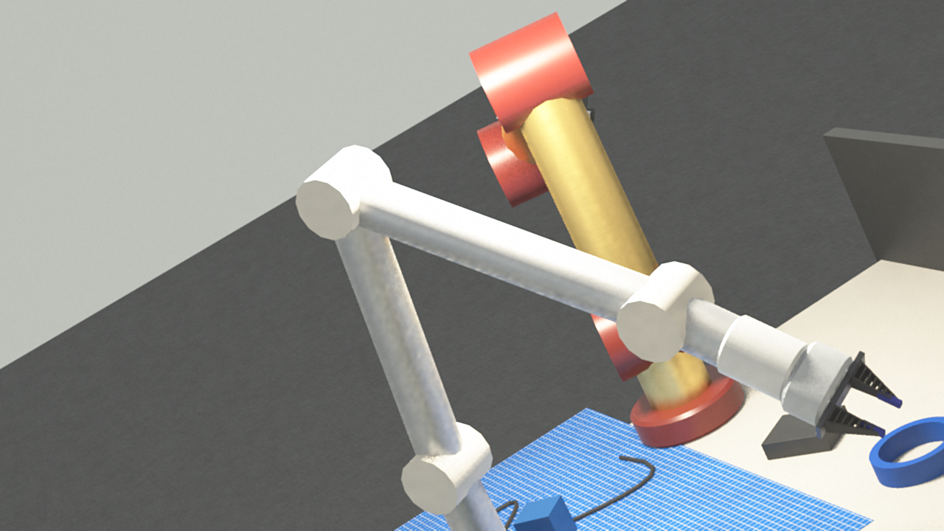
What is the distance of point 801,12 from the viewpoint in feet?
21.649

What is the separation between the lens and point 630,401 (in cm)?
467.8

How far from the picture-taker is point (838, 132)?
9.869 ft

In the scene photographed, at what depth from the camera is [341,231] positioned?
2454 mm

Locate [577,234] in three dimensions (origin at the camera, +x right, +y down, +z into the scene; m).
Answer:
(0.118, -0.035, 2.795)

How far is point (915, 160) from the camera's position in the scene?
2861mm

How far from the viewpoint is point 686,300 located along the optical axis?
2328 millimetres

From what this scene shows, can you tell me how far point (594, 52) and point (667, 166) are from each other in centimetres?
135.2

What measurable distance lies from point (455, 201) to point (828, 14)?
1.090m

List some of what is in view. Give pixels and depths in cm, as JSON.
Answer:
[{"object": "box", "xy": [796, 439], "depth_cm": 265.2}]

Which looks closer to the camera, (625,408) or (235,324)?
(625,408)

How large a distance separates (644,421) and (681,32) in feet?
13.874

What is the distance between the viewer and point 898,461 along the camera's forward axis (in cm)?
254.6

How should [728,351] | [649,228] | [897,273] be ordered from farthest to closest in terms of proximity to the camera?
1. [649,228]
2. [897,273]
3. [728,351]

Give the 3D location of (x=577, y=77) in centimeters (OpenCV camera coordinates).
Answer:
(11.6, -20.7, 274.1)

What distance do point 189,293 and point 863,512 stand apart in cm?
444.3

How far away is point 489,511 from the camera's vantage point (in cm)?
260.0

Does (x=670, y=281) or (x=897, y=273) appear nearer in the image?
(x=670, y=281)
